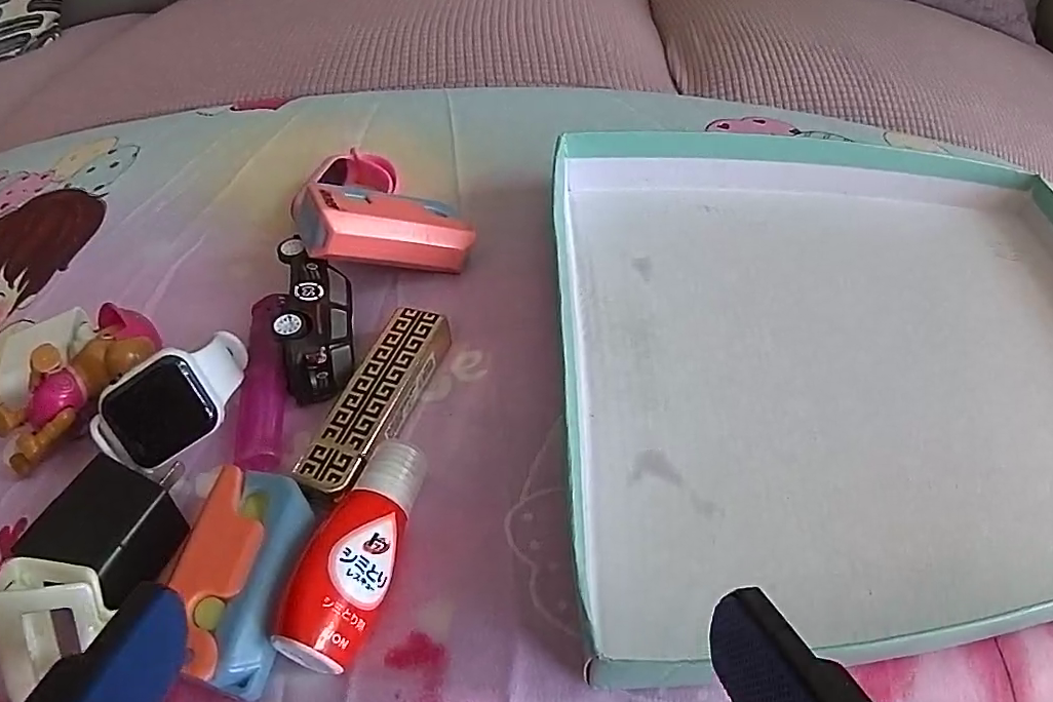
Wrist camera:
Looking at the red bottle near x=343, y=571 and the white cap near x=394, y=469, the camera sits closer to the red bottle.
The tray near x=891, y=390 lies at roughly 19 centimetres from the camera.
